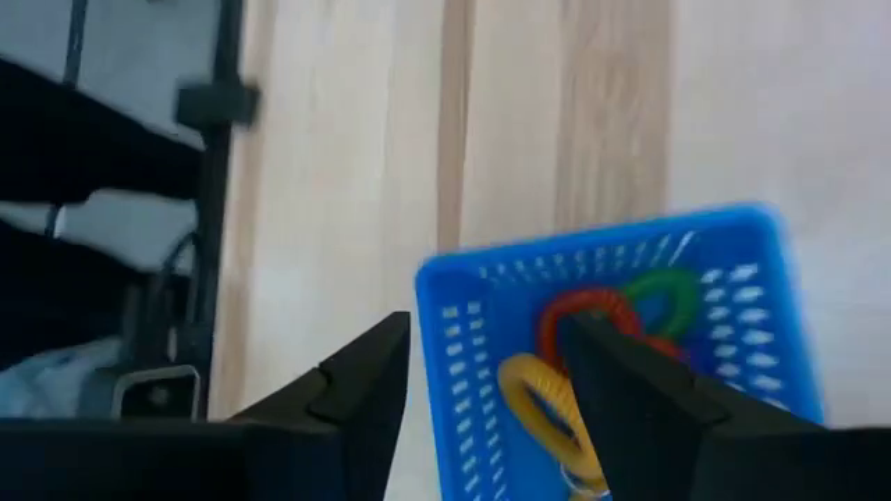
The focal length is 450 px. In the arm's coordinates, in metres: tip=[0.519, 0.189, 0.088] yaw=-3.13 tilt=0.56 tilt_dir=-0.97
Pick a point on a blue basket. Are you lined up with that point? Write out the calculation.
Blue basket: at (487, 290)
Spot straight below the gripper: (543, 314)
Offset right in the image ≈ -0.024 m
Offset up in the image ≈ 0.010 m
Image right, in the arm's axes = (cos(yaw), sin(yaw)) = (cos(-3.13), sin(-3.13)) = (-1.000, -0.012)
Image up, in the arm's axes = (-sin(yaw), cos(yaw)) = (0.012, -1.000)
Move = offset right × image right + offset up × image up = -0.024 × (-1.000, -0.012) + 0.010 × (0.012, -1.000) = (0.024, -0.010) m
Goal = tip + move = (0.519, 0.189) + (0.024, -0.010) = (0.543, 0.179) m
Distance to move = √(0.024² + (-0.010)²) = 0.026 m
Lined up (within 0.02 m)? 0.026 ≥ 0.02, so no
